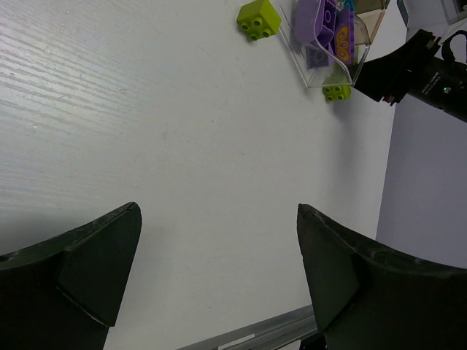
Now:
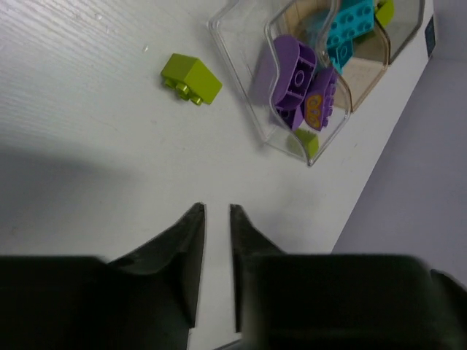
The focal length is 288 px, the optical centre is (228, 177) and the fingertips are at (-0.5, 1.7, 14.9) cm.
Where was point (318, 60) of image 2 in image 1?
[336, 4]
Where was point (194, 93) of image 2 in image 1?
[266, 24]
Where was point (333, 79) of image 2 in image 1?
[352, 15]
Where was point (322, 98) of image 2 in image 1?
[348, 29]
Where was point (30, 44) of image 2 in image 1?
out of view
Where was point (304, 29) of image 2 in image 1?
out of view
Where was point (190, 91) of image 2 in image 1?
[263, 22]
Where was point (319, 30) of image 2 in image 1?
out of view
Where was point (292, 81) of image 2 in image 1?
[324, 18]
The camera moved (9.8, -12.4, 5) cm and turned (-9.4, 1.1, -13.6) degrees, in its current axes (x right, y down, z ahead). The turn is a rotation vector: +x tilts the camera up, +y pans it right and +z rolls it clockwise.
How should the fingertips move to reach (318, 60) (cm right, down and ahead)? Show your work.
Same point in image 1: (336, 4)
Lens distortion: small
Corrected for the turn = (336, 4) rotated by (9.4, -1.1, 13.6) degrees = (389, -31)
Shift in y = -31 - 60 = -91 px
Pixels from centre = -31 - 177 = -208 px
Depth = (focal length * move down - pixels from centre * move ahead) / shift = (288 * (-12.4) - (-208) * 5) / (-91) = (-3571.2 - (-1040)) / (-91) = -2531.2 / (-91) = 27.8 cm
Right of the camera ~ 8.8 cm
Down from the camera ~ -11.5 cm
Offset = (right, down, depth) - fingertips = (8.8, -11.5, 27.8) - (-0.5, 1.7, 14.9) = (9.3, -13.2, 12.9) cm
Between the fingers? no
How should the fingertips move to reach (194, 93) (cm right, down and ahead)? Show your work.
Same point in image 1: (266, 24)
Lens distortion: small
Corrected for the turn = (266, 24) rotated by (9.4, -1.1, 13.6) degrees = (309, -27)
Shift in y = -27 - 93 = -120 px
Pixels from centre = -27 - 177 = -204 px
Depth = (focal length * move down - pixels from centre * move ahead) / shift = (288 * (-12.4) - (-204) * 5) / (-120) = (-3571.2 - (-1020)) / (-120) = -2551.2 / (-120) = 21.3 cm
Right of the camera = (x - centre x) * depth / focal length = (194 - 228) * 21.3 / 288 = -2.5 cm
Down from the camera = (y - centre y) * depth / focal length = (93 - 177) * 21.3 / 288 = -6.2 cm
Offset = (right, down, depth) - fingertips = (-2.5, -6.2, 21.3) - (-0.5, 1.7, 14.9) = (-2.0, -7.9, 6.4) cm
Between the fingers? no
